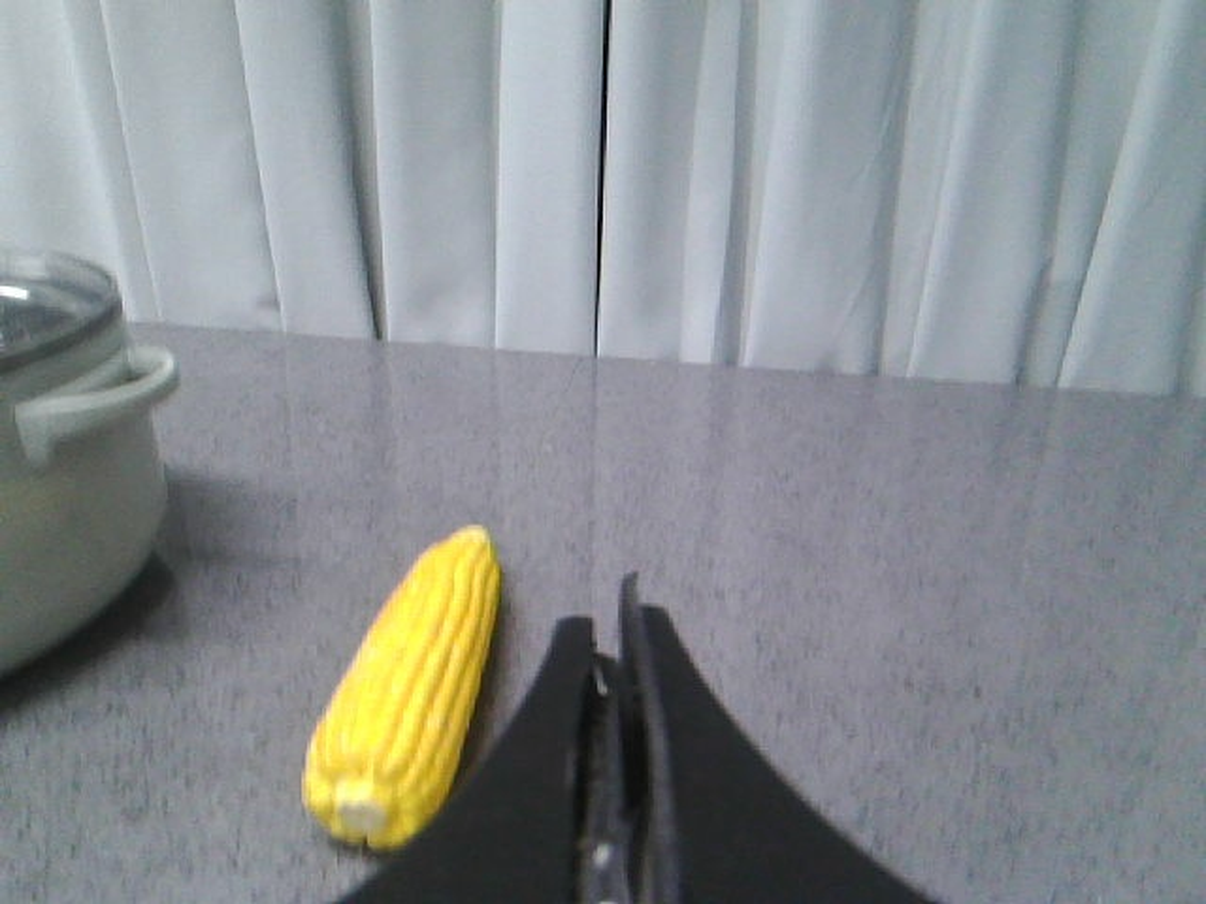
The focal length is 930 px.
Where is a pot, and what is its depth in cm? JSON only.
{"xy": [81, 471], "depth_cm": 38.5}
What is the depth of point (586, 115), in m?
0.737
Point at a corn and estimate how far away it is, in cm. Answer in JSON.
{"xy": [387, 742], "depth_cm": 30.9}
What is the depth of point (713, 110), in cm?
72.4
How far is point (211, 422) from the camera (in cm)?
65.1
